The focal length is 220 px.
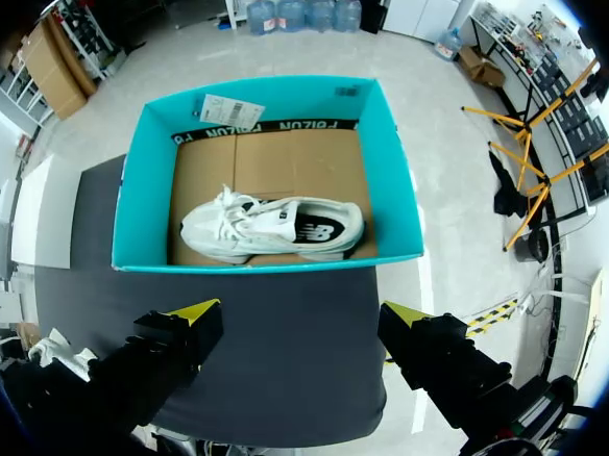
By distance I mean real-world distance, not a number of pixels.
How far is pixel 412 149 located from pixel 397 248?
4.332 feet

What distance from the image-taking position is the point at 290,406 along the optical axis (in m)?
0.318

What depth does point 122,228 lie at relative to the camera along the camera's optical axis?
0.237 m

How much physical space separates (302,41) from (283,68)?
53.9 cm

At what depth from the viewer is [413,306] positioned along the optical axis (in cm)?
111.0

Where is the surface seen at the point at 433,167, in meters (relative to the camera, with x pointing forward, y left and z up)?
(1.299, -0.889, 0.419)

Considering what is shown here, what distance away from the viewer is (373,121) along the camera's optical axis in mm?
329

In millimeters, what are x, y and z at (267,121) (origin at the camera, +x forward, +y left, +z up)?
(388, 71, 206)

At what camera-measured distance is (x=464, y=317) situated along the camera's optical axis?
3.584ft

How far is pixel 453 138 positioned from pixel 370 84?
158.2 cm

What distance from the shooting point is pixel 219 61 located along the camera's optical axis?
4.863ft

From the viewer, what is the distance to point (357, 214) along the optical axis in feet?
0.927

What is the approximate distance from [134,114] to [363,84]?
6.973 ft

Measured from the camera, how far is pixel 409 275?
1149 mm

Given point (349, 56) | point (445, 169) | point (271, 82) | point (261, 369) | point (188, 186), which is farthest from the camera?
point (349, 56)

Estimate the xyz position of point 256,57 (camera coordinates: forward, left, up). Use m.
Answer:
(1.495, 0.425, 1.509)

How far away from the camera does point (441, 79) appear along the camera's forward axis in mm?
1526

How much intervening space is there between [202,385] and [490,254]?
5.848 ft

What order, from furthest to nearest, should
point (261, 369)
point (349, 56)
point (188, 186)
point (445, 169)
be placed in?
point (349, 56) > point (445, 169) > point (188, 186) > point (261, 369)

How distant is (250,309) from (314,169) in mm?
282

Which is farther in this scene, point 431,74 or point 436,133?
point 431,74

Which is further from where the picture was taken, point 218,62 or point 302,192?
point 218,62

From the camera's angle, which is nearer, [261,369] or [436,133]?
[261,369]
